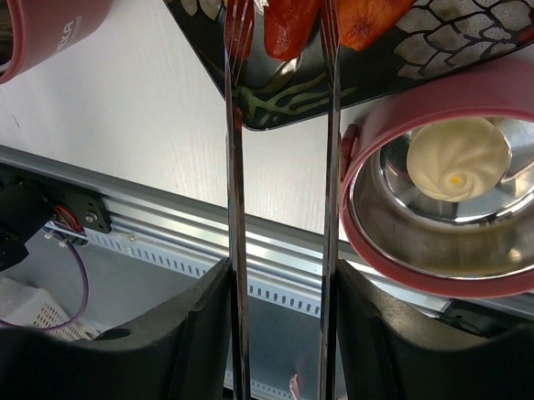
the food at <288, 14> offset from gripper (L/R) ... 0.3 cm right
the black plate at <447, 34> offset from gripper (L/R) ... 8.6 cm right
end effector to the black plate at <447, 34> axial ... 11.2 cm
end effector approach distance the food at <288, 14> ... 12.6 cm
